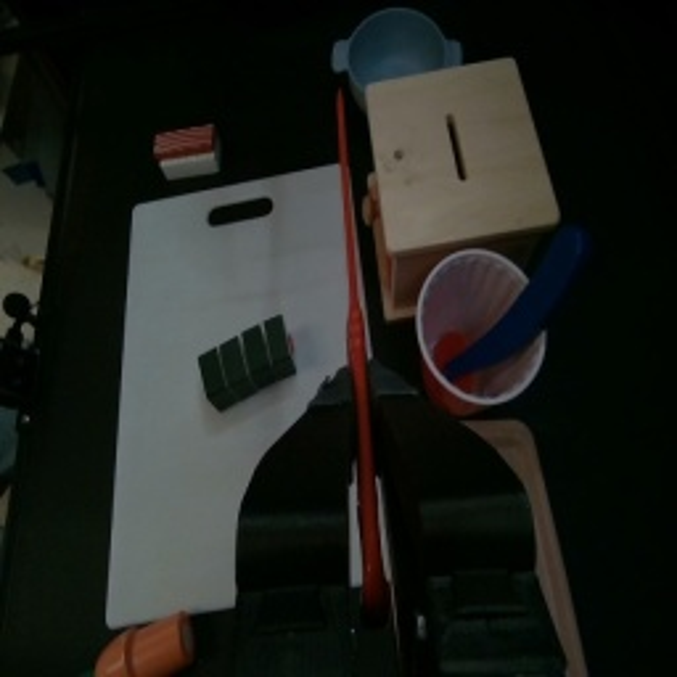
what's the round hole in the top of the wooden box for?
The opening in the top of the wooden box is a narrow slot, not a round hole, and the photo doesn't show what it's for.

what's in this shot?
A black gripper holds a thin red utensil over a dark table with a white cutting board, toy food pieces, a wooden box with a slot, a white cup and a bluish bowl.

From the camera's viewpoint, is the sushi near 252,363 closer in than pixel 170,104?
Yes

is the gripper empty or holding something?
holding something

